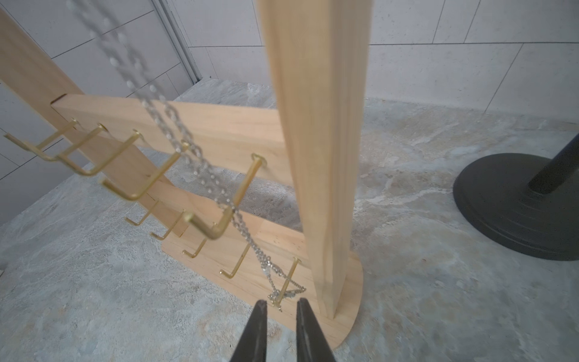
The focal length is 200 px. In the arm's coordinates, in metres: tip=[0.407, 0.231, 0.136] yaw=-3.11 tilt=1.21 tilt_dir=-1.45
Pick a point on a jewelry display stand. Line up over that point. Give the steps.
Jewelry display stand: at (316, 157)
Where the gripper would land: (310, 347)
Offset right in the picture: about 0.023 m
Offset up in the picture: about 0.012 m
Picture right, in the arm's axes = (cos(yaw), sin(yaw)) = (cos(-3.11), sin(-3.11)) = (-1.000, -0.032)
Picture up, in the arm's axes = (-sin(yaw), cos(yaw)) = (0.032, -1.000)
Move = offset right * picture right + offset up * picture up = 0.023 * (-1.000, -0.032) + 0.012 * (0.032, -1.000) = (-0.023, -0.013) m
Goal = tip + move = (0.407, 0.231) + (-0.023, -0.013) = (0.384, 0.218) m
Length of the move = sqrt((-0.023)^2 + (-0.013)^2) = 0.026 m
Lined up already (within 0.02 m)? 0.026 >= 0.02, so no
